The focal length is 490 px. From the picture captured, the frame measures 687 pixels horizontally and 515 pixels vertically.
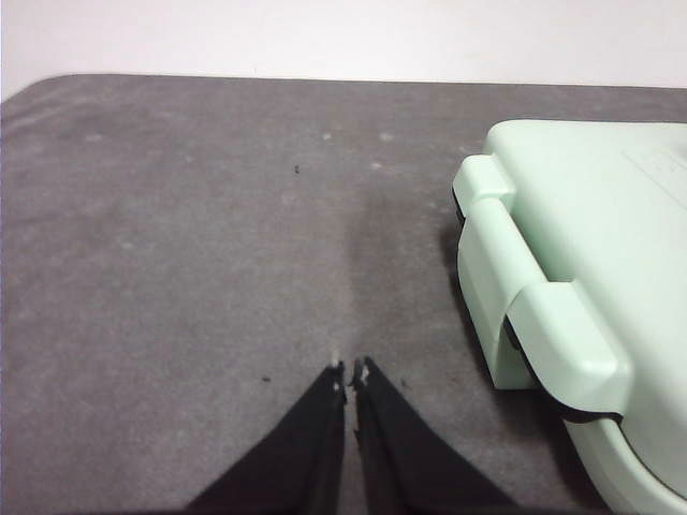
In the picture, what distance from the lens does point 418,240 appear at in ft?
1.21

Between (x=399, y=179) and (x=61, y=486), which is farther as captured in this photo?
(x=399, y=179)

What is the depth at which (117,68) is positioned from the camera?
0.66 m

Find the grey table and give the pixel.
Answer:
(184, 247)

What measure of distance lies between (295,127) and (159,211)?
0.21 meters

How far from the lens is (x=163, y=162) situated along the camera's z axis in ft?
1.51

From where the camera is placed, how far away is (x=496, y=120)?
0.57 m

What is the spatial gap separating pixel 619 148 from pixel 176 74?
578mm

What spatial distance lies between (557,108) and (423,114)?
0.569 feet

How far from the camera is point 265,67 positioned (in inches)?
26.39

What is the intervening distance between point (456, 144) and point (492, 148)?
0.700ft

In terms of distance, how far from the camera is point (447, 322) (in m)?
0.30

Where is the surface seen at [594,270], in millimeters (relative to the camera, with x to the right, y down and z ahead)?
(101, 5, 204)

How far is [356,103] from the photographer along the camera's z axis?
608 millimetres

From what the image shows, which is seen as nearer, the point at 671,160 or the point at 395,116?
the point at 671,160

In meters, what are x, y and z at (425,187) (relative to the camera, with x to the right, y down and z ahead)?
(0.066, -0.064, 0.436)

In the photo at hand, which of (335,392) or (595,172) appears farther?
(595,172)

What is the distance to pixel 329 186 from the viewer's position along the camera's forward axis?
1.420 feet
